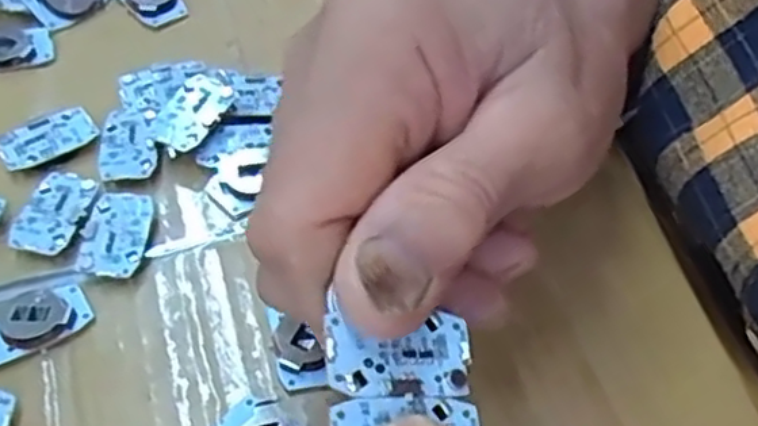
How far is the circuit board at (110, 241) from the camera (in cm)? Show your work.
Opposite edges: (115, 192), (115, 280)
Actual span ≈ 2.6 cm
Span in the image = 280 − 192 = 88 px
Focal length ≈ 820 px
Depth = focal length × actual span / span in the image = 820 × 2.6 / 88 = 24.2 cm
